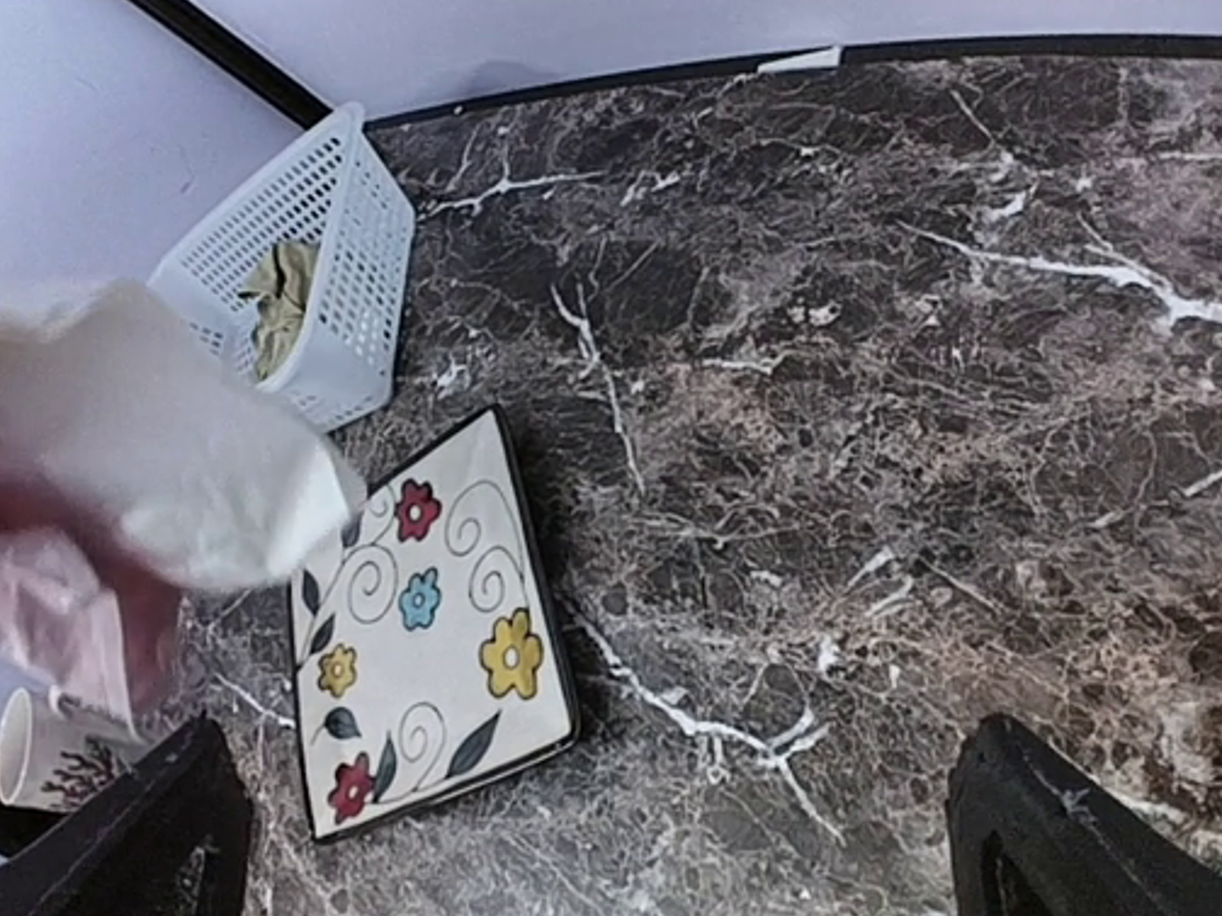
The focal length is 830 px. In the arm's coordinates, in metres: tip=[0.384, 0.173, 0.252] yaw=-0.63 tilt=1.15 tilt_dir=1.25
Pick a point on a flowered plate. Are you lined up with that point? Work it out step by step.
Flowered plate: at (431, 671)
Going straight down, the gripper lands at: (969, 840)
Gap right in the picture ~ -0.270 m
Gap up in the picture ~ 0.115 m
Picture right, in the arm's axes = (cos(yaw), sin(yaw)) = (cos(-0.63), sin(-0.63)) = (0.808, -0.589)
Picture up, in the arm's axes = (-sin(yaw), cos(yaw)) = (0.589, 0.808)
Move = gap right * picture right + gap up * picture up = -0.270 * (0.808, -0.589) + 0.115 * (0.589, 0.808) = (-0.150, 0.252) m
New position = tip + move = (0.384, 0.173) + (-0.150, 0.252) = (0.234, 0.425) m
Distance to move = sqrt((-0.150)**2 + 0.252**2) = 0.293 m
Lined up (within 0.02 m)? 0.293 >= 0.02, so no
